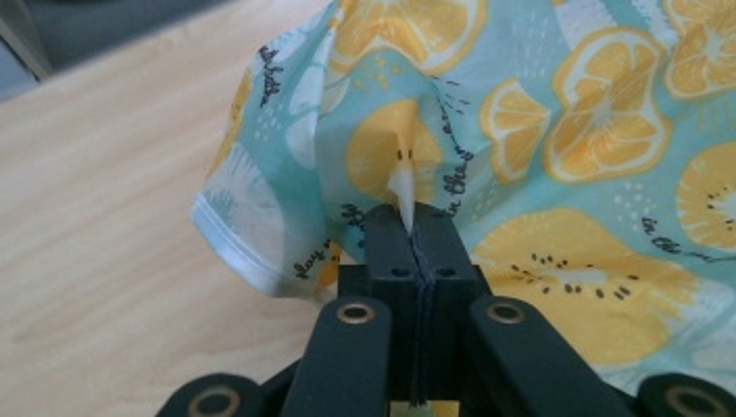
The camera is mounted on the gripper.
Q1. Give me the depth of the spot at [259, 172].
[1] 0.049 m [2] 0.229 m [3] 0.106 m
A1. [3] 0.106 m

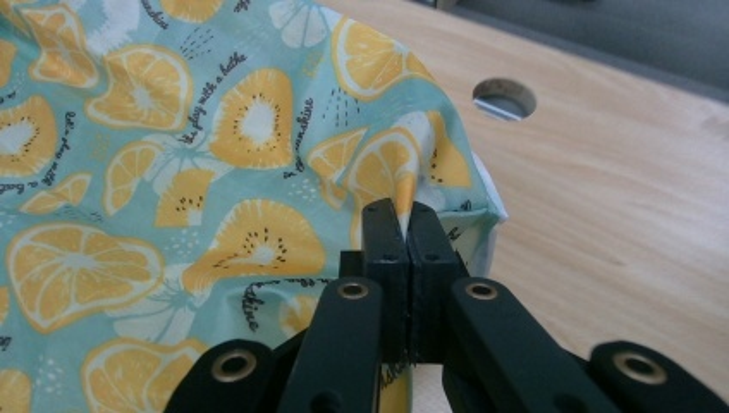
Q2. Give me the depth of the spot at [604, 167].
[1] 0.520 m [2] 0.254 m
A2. [2] 0.254 m

